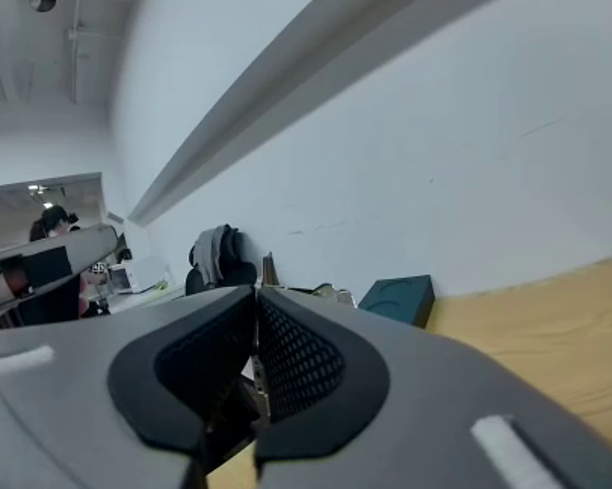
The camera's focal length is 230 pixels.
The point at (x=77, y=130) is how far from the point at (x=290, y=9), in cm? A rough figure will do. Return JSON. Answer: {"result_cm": 316}
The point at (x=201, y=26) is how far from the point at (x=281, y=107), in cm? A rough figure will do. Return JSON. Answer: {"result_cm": 47}
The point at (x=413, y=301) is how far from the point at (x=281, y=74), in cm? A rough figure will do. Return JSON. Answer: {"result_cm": 74}
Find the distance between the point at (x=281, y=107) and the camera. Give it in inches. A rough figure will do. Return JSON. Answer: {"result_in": 27}
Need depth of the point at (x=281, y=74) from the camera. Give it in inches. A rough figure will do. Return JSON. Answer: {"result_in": 23}
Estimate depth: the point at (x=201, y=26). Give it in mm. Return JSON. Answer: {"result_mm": 530}
